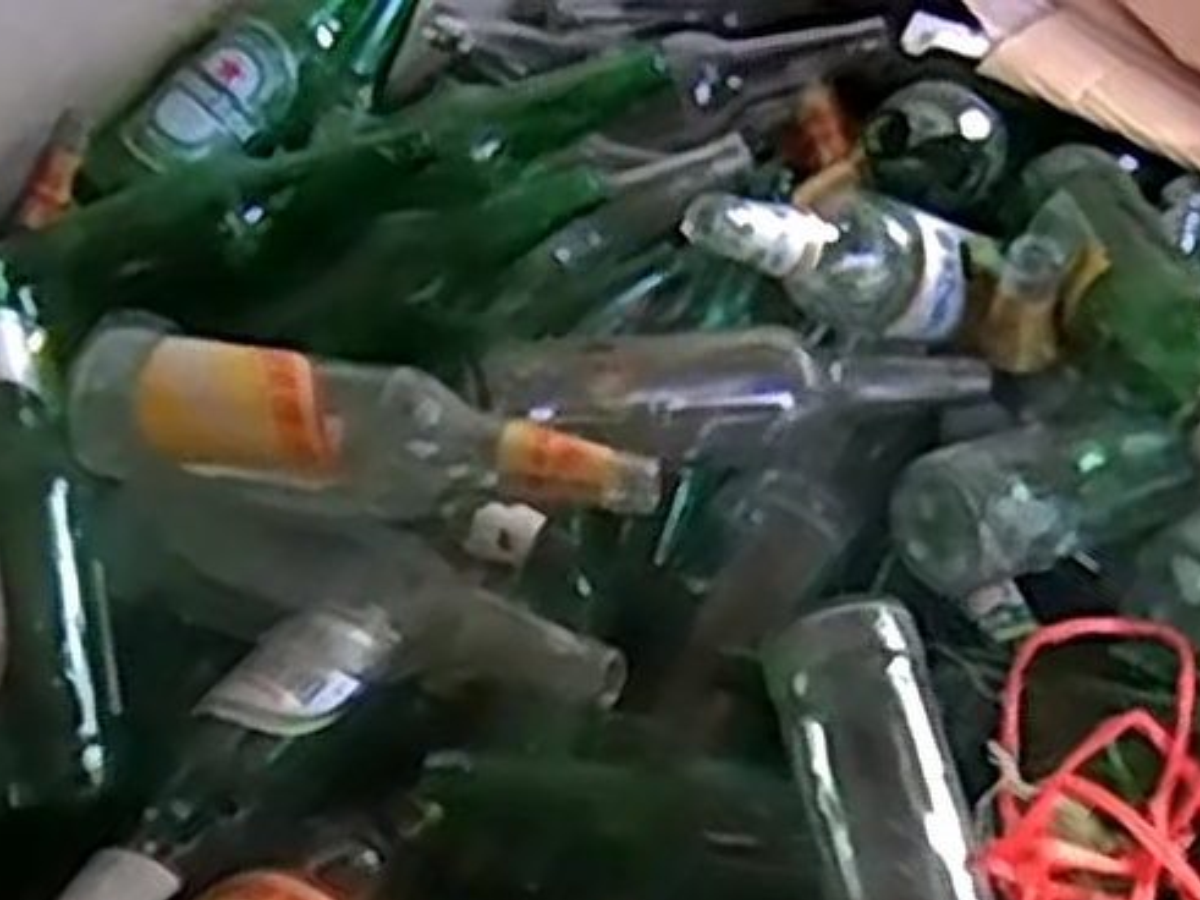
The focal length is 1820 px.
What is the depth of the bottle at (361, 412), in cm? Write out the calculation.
Edges: (69, 388), (660, 486)
Physical span ≈ 26.9 cm
Apparent span = √((660 − 69)² + (486 − 388)²) = 599 px
Distance = focal length × physical span ÷ apparent span = 1820 × 26.9 ÷ 599 = 81.7 cm
